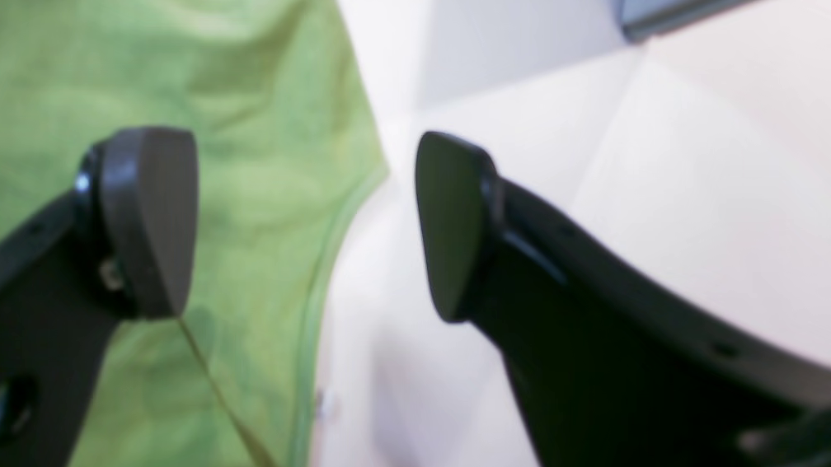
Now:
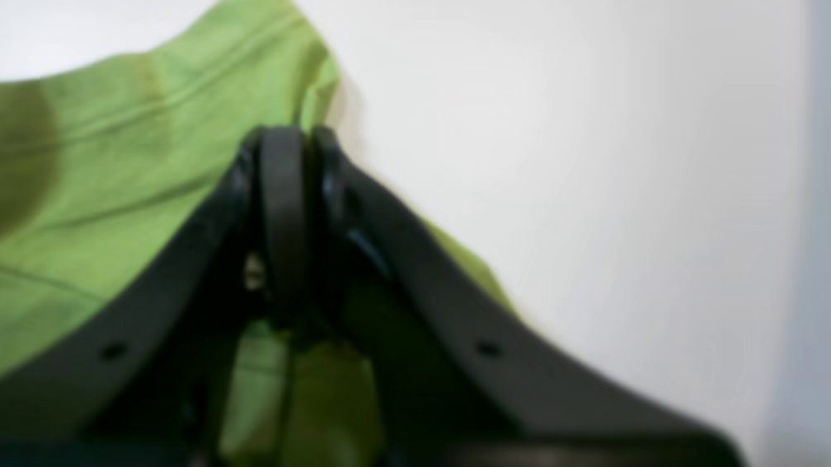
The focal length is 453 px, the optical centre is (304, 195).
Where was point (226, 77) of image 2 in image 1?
out of view
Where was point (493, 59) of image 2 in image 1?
out of view
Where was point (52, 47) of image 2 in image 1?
out of view
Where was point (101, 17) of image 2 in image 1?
out of view
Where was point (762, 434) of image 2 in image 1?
[423, 61]
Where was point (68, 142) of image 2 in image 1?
out of view
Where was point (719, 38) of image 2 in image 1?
out of view
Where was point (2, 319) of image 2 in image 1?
out of view
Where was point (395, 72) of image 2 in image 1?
out of view
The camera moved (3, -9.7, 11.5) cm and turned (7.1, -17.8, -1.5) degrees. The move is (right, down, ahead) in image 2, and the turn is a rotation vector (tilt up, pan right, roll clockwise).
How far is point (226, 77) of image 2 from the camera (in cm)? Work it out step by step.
In image 1: out of view, so can't triangulate
Depth: about 11.9 cm
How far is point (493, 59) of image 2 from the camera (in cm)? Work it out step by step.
In image 1: out of view, so can't triangulate
Depth: about 11.9 cm
